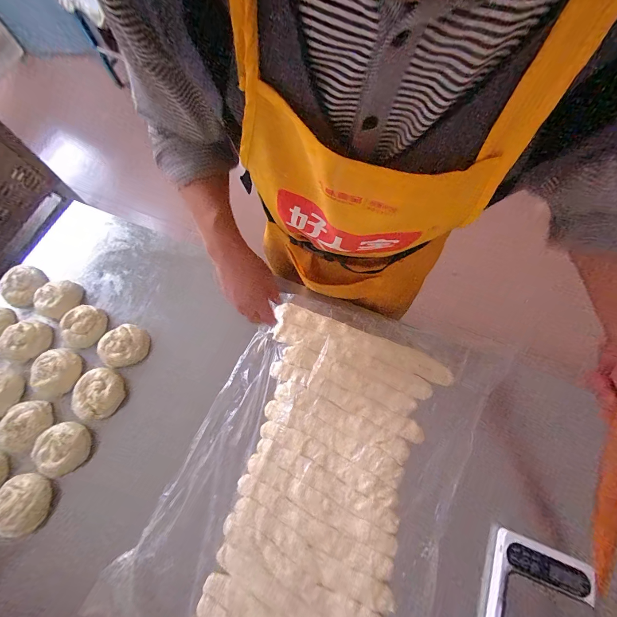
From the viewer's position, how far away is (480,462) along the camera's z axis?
524 mm

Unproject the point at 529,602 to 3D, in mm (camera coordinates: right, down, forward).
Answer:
(344, 458, 468)

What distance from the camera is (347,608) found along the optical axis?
43.7 cm

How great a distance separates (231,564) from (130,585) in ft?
0.50

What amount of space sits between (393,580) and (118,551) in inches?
22.12

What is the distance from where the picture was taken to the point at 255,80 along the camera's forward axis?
0.22 metres

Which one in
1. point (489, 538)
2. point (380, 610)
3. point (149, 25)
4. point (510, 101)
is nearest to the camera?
point (510, 101)

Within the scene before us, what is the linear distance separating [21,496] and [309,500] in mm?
473

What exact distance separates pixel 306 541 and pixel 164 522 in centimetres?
23.0

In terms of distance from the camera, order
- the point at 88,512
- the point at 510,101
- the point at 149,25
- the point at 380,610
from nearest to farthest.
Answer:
the point at 510,101 → the point at 149,25 → the point at 380,610 → the point at 88,512

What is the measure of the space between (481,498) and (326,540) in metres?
0.27

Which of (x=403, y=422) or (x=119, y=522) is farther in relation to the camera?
(x=119, y=522)

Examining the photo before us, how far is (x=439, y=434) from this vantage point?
531 mm

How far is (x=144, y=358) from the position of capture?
60.2 cm

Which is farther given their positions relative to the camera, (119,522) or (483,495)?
(119,522)

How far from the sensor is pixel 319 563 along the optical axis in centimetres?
46.0

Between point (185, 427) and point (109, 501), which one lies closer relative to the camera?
point (109, 501)

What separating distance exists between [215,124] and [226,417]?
46.3 centimetres

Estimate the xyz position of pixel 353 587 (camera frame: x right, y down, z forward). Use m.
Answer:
(0.068, 0.416, 0.447)

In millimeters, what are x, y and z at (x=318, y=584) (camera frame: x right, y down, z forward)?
(16, 415, 451)

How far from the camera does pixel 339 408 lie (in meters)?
0.54

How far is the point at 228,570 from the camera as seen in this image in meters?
0.46

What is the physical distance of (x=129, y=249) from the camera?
684 millimetres
